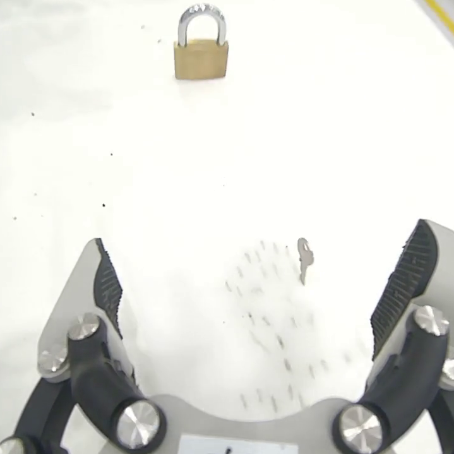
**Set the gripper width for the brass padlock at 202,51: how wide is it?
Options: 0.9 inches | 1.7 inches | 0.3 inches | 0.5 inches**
1.7 inches

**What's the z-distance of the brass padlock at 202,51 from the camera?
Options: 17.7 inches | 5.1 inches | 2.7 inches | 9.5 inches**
9.5 inches

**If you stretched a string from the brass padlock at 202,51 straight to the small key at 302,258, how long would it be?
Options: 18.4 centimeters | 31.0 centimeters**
18.4 centimeters

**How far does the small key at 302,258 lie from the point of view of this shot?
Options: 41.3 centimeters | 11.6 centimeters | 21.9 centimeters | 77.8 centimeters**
21.9 centimeters

